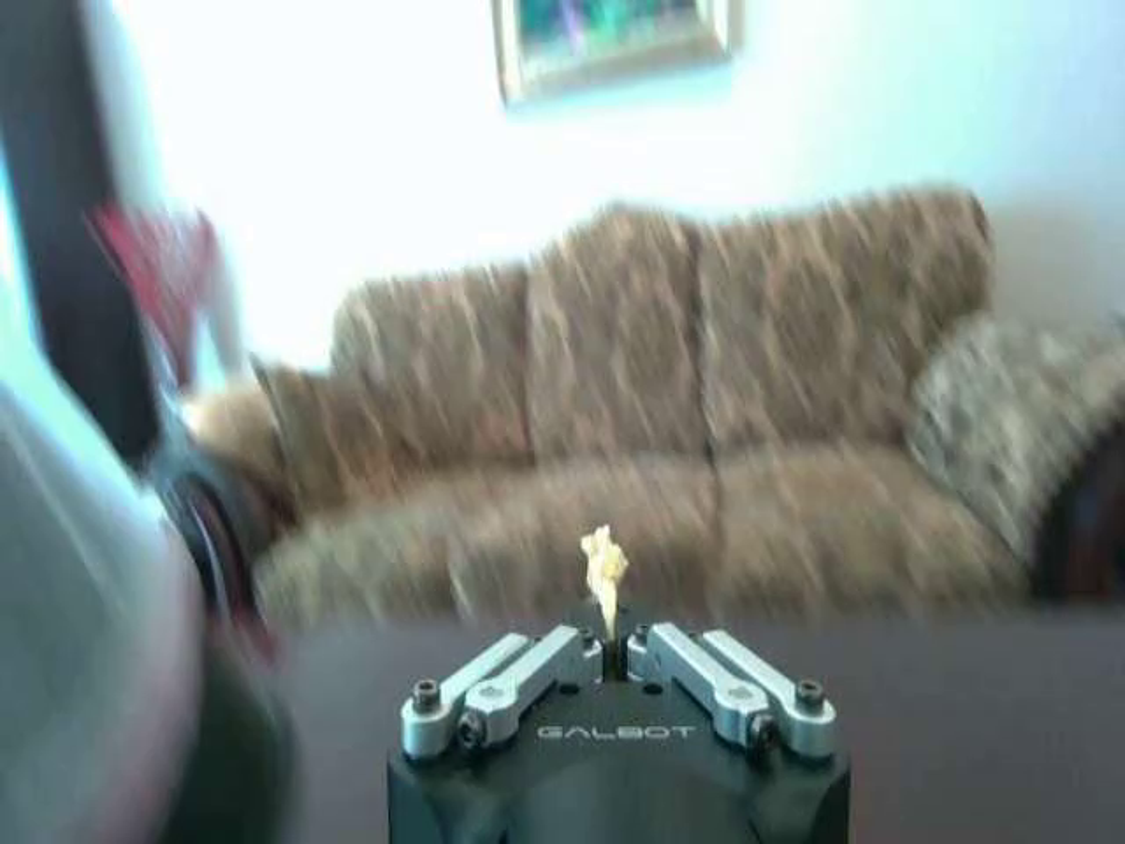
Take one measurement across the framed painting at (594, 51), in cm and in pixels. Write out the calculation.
Actual span ~ 79.9 cm
Opposite edges: (498, 51), (732, 51)
Apparent span = 732 - 498 = 234 px
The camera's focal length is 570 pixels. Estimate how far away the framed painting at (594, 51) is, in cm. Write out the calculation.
Distance from the camera = focal length * actual span / apparent span = 570 * 79.9 / 234 = 194.6 cm
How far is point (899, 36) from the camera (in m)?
1.74
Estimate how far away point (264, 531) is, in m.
1.48
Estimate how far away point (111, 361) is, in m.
2.42
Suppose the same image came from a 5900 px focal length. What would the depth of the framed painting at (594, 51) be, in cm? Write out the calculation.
Distance from the camera = focal length * actual span / apparent span = 5900 * 79.9 / 234 = 2014.6 cm
